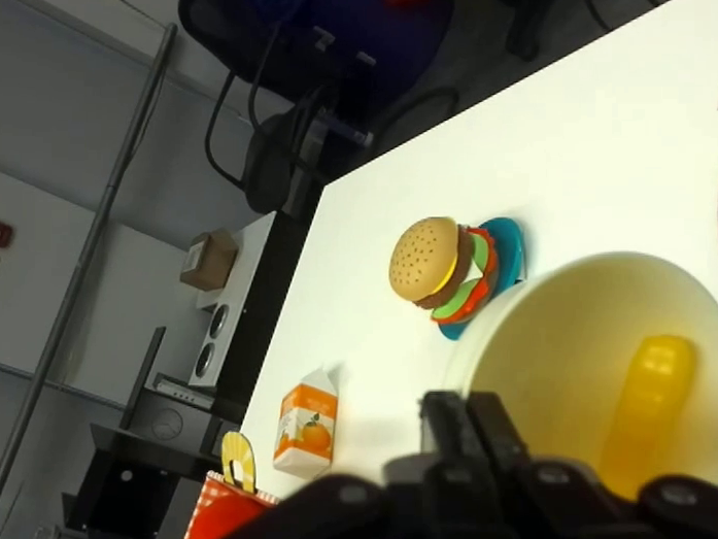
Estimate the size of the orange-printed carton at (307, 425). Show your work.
Real span ≈ 10.1 cm
Opposite edges: (300, 476), (315, 371)
Span in pixels = √((315 − 300)² + (476 − 371)²) = 106 px
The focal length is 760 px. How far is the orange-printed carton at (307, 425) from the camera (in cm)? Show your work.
Distance = focal length × real span ÷ span in pixels = 760 × 10.1 ÷ 106 = 72.4 cm
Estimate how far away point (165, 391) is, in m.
2.622
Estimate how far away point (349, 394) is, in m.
0.702
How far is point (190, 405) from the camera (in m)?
2.740
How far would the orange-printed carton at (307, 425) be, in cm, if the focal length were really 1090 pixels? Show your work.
Distance = focal length × real span ÷ span in pixels = 1090 × 10.1 ÷ 106 = 103.9 cm
